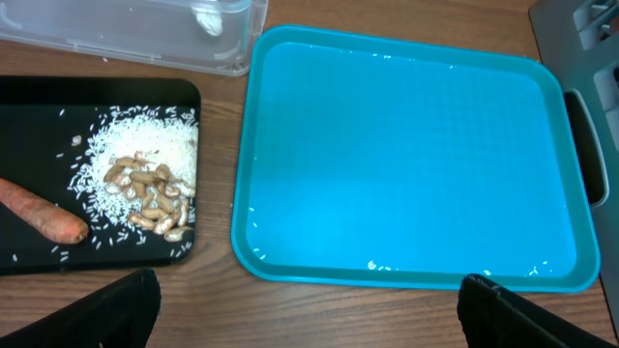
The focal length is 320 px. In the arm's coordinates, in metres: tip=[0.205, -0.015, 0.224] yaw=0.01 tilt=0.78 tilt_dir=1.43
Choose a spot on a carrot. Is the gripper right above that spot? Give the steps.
Carrot: pixel (59, 225)
Going straight down, the gripper lands at: (275, 279)
Offset right in the picture: about -0.196 m
Offset up in the picture: about 0.044 m
Picture right, in the arm's axes = (cos(yaw), sin(yaw)) = (cos(0.01), sin(0.01)) = (1.000, 0.010)
Picture up, in the arm's axes = (-sin(yaw), cos(yaw)) = (-0.010, 1.000)
Move = offset right * picture right + offset up * picture up = -0.196 * (1.000, 0.010) + 0.044 * (-0.010, 1.000) = (-0.196, 0.042) m
New position = tip + move = (0.205, -0.015) + (-0.196, 0.042) = (0.009, 0.027) m
Distance to move = sqrt((-0.196)^2 + 0.042^2) = 0.200 m
Lined up (within 0.02 m)? 0.200 >= 0.02, so no
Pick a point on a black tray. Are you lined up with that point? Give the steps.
Black tray: pixel (37, 131)
Going straight down, the gripper lands at: (275, 279)
Offset right in the picture: about -0.253 m
Offset up in the picture: about 0.143 m
Picture right, in the arm's axes = (cos(yaw), sin(yaw)) = (cos(0.01), sin(0.01)) = (1.000, 0.010)
Picture up, in the arm's axes = (-sin(yaw), cos(yaw)) = (-0.010, 1.000)
Move = offset right * picture right + offset up * picture up = -0.253 * (1.000, 0.010) + 0.143 * (-0.010, 1.000) = (-0.254, 0.140) m
New position = tip + move = (0.205, -0.015) + (-0.254, 0.140) = (-0.049, 0.125) m
Distance to move = sqrt((-0.254)^2 + 0.140^2) = 0.290 m
Lined up (within 0.02 m)? 0.290 >= 0.02, so no
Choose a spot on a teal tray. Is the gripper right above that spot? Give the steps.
Teal tray: pixel (409, 182)
Going straight down, the gripper lands at: (275, 279)
Offset right in the picture: about 0.151 m
Offset up in the picture: about 0.107 m
Picture right, in the arm's axes = (cos(yaw), sin(yaw)) = (cos(0.01), sin(0.01)) = (1.000, 0.010)
Picture up, in the arm's axes = (-sin(yaw), cos(yaw)) = (-0.010, 1.000)
Move = offset right * picture right + offset up * picture up = 0.151 * (1.000, 0.010) + 0.107 * (-0.010, 1.000) = (0.150, 0.109) m
New position = tip + move = (0.205, -0.015) + (0.150, 0.109) = (0.355, 0.094) m
Distance to move = sqrt(0.150^2 + 0.109^2) = 0.185 m
Lined up (within 0.02 m)? 0.185 >= 0.02, so no
